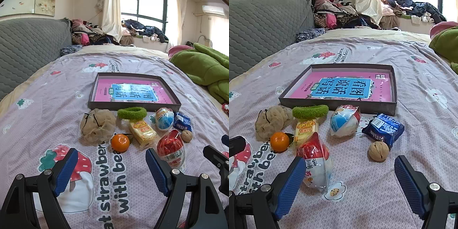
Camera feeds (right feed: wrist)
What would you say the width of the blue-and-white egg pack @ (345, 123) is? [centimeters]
About 5.0 cm.
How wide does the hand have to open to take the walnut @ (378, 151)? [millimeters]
About 33 mm.
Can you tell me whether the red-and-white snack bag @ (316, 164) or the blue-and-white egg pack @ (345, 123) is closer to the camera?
The red-and-white snack bag.
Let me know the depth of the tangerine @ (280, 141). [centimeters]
About 24.0 cm.
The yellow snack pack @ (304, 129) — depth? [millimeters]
About 252 mm.
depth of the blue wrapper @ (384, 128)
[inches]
About 9.9 in.
